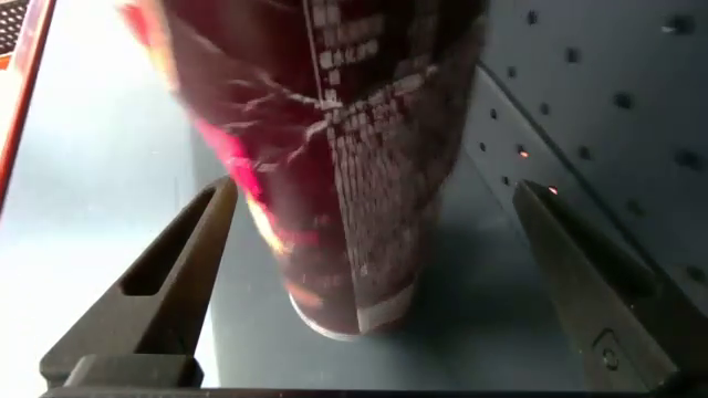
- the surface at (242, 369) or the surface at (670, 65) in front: the surface at (670, 65)
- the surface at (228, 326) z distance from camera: 7 in
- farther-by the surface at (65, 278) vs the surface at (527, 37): 3 in
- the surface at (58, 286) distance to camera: 8 in
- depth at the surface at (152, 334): 3 in
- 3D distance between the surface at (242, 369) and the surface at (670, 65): 8 in
